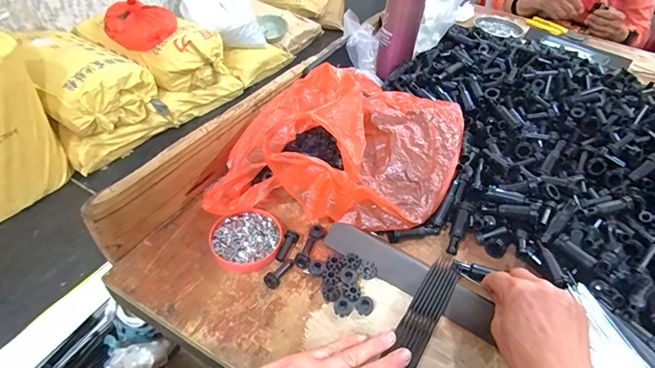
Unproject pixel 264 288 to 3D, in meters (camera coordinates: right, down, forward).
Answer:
(-0.069, 0.115, 0.412)

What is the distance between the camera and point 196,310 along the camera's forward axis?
390 mm

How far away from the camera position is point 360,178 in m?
0.459

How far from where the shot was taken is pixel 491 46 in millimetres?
707

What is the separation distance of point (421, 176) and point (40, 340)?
1347mm

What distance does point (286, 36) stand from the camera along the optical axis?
236.2cm

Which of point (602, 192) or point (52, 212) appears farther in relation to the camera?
point (52, 212)

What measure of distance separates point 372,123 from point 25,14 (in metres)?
2.038

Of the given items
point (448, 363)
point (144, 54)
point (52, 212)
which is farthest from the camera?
point (144, 54)

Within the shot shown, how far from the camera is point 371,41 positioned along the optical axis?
677 millimetres

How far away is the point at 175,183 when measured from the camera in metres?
0.454

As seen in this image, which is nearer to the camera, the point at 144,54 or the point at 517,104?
the point at 517,104

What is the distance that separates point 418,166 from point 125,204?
33.6 cm

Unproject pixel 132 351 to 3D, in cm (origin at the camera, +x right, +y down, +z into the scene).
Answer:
(-24.1, 20.7, 47.0)

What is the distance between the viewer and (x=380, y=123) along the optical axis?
1.587 feet

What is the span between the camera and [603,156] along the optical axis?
509mm

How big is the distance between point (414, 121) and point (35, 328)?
1.319m

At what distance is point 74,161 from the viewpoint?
5.222 ft

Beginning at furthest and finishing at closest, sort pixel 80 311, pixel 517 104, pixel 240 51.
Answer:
pixel 240 51, pixel 80 311, pixel 517 104

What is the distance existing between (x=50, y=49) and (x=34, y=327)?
1.103m

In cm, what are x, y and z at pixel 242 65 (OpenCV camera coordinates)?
(-49.4, -69.6, 220.6)

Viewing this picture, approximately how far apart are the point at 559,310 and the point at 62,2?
229.5 centimetres

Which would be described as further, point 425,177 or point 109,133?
point 109,133
